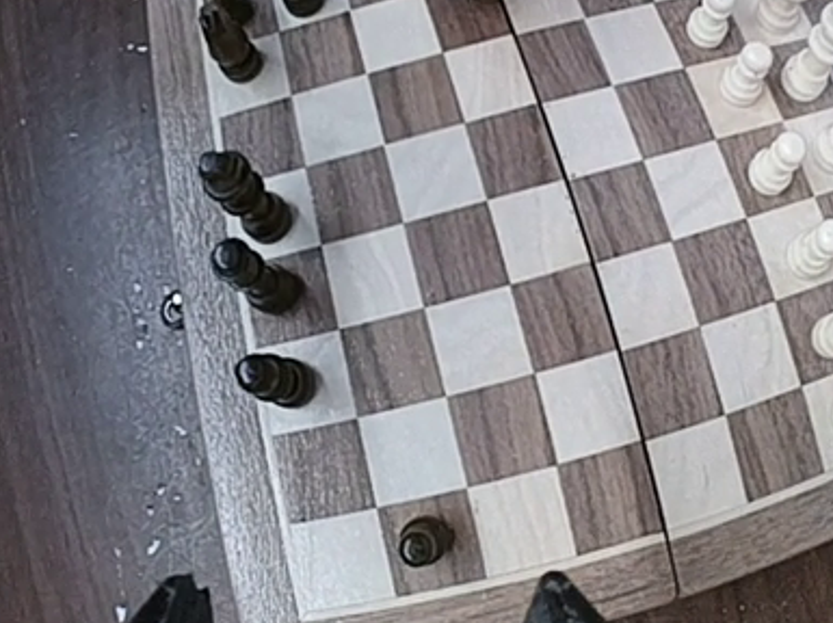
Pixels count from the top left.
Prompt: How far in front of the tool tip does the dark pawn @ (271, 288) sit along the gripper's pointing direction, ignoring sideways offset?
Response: 14.3 centimetres

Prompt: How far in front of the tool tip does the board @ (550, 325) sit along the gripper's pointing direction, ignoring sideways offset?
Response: 13.6 centimetres

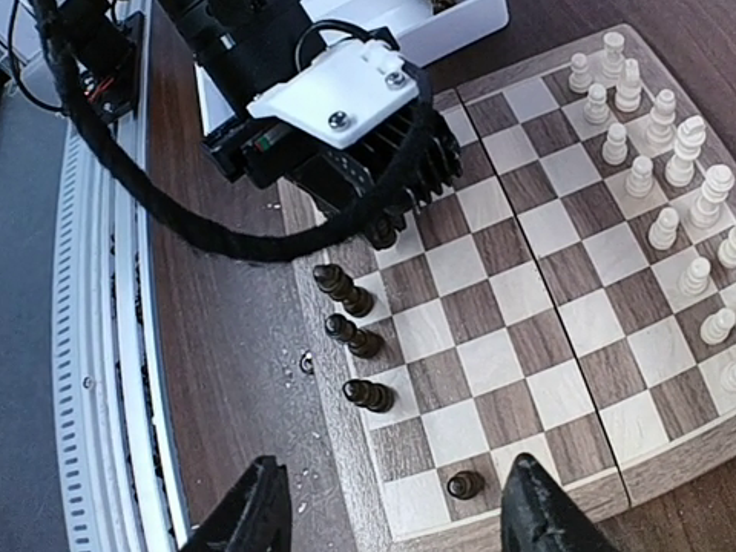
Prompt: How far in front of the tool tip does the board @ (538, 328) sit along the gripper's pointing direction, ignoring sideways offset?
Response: 15.4 centimetres

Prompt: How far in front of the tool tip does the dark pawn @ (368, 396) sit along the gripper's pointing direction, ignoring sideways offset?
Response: 12.5 centimetres

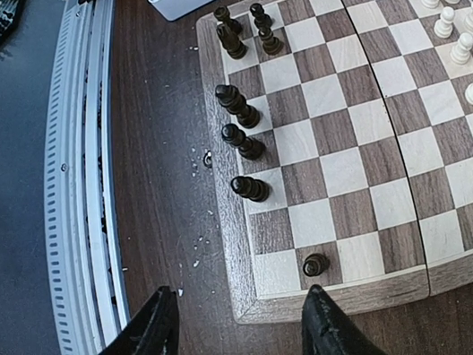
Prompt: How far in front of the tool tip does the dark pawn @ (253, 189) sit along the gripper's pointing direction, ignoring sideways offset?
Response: 10.6 centimetres

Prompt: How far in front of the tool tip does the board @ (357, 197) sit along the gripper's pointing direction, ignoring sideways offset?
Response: 10.0 centimetres

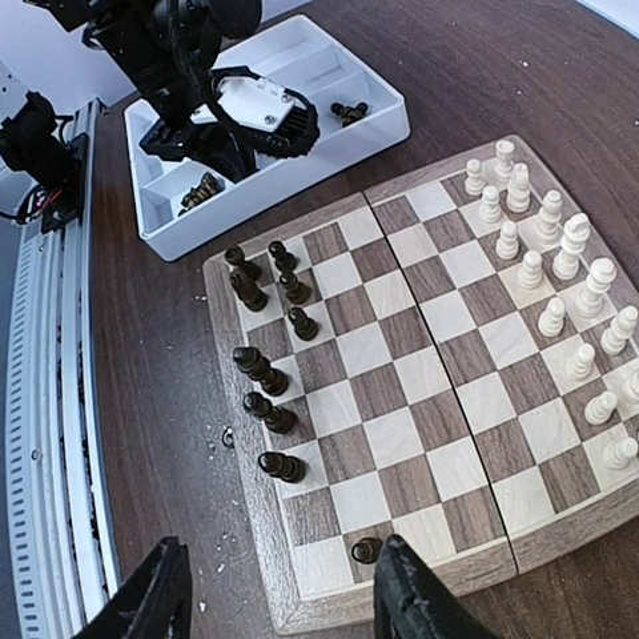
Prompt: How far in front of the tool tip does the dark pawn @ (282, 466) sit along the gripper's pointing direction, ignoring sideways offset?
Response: 12.4 centimetres

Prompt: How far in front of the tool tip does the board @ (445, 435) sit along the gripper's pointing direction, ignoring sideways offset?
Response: 13.1 centimetres

